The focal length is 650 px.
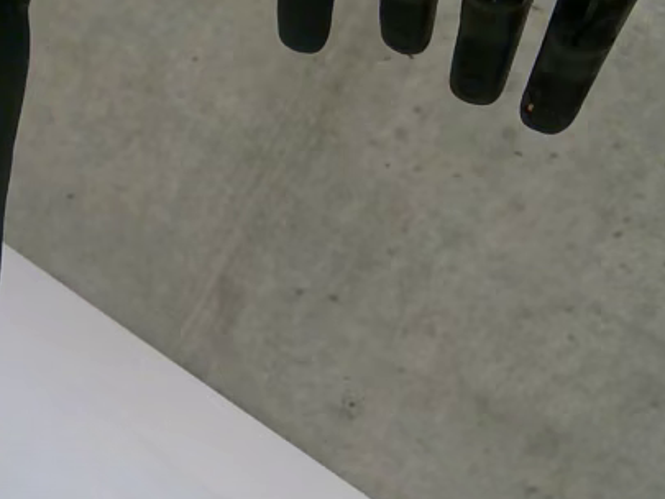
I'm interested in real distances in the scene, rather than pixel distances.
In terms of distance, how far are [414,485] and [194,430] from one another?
0.244m

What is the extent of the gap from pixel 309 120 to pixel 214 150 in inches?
4.52

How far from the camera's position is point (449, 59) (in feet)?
2.173

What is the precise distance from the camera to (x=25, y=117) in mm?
783

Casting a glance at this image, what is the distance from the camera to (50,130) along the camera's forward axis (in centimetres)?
77.7

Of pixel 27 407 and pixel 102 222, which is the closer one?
pixel 27 407

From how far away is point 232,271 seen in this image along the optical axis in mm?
731

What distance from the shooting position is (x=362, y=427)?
70.6 centimetres

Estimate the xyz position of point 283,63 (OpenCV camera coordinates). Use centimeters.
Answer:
(-5.4, -20.1, 70.4)

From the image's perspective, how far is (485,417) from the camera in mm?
674

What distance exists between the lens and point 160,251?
2.464 ft

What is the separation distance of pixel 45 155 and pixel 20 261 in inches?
5.36

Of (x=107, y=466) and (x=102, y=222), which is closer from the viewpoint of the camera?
(x=107, y=466)

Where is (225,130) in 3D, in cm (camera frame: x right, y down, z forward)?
(-12.0, -13.3, 72.4)

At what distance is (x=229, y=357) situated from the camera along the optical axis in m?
0.738

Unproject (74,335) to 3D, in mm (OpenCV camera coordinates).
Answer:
(-283, 94, 686)

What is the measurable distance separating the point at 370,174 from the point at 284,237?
0.378 feet

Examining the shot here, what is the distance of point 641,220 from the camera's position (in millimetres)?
632

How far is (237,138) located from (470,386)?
1.201ft

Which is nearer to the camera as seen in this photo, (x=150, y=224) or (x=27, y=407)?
(x=27, y=407)

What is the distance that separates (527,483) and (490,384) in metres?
0.108
